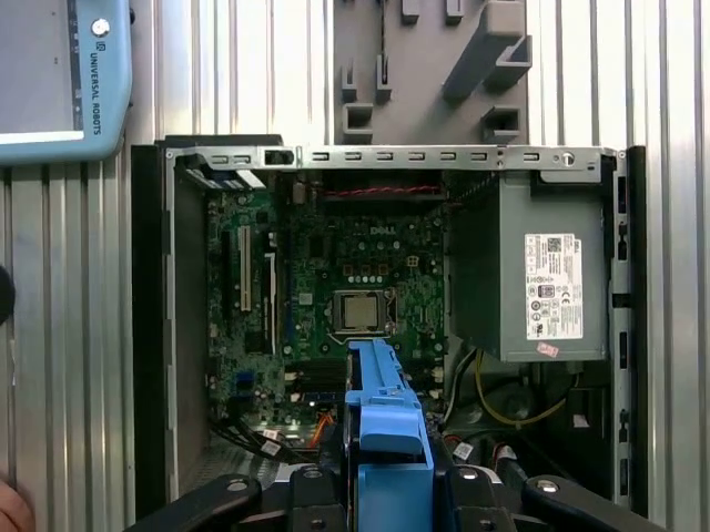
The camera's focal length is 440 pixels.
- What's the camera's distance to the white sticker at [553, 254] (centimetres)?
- Roughly 32.0 cm.
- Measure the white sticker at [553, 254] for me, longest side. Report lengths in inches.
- Roughly 3.0 in.
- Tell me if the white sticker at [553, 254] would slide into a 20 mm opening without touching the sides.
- No.
